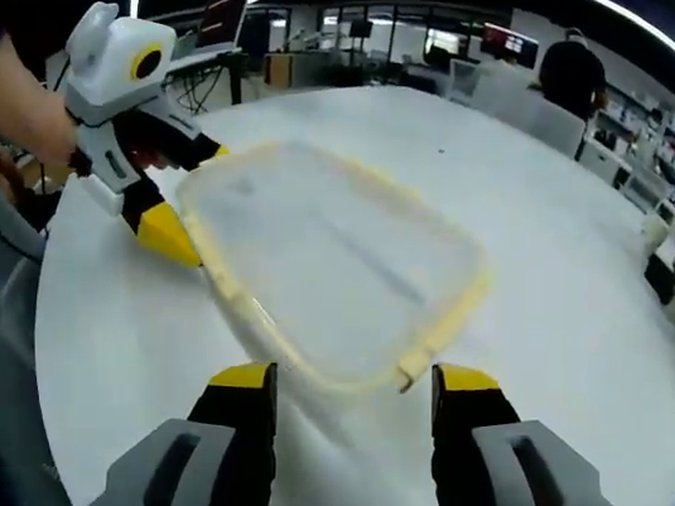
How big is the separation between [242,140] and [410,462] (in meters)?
0.445

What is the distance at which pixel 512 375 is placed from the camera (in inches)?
5.36

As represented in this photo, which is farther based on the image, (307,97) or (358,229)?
(307,97)

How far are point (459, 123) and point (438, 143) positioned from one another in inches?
9.61

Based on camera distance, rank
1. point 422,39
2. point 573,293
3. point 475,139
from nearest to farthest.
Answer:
point 573,293, point 475,139, point 422,39

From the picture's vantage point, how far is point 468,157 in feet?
1.287

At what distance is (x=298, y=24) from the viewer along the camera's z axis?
375.0 cm

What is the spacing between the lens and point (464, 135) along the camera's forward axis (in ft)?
1.598

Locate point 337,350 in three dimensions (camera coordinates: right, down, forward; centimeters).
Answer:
(0.0, 5.8, 15.3)

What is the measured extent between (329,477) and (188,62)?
769mm

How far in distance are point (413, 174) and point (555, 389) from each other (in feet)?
0.930

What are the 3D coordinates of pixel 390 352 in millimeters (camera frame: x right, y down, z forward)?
(32, 61, 152)

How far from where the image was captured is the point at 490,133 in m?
0.553

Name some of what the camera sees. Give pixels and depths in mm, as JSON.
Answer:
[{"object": "container", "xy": [327, 251], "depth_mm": 213}]

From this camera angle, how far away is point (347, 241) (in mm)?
222

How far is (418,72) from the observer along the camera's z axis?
3688 millimetres

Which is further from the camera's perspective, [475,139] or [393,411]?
[475,139]

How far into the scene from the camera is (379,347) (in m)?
0.155
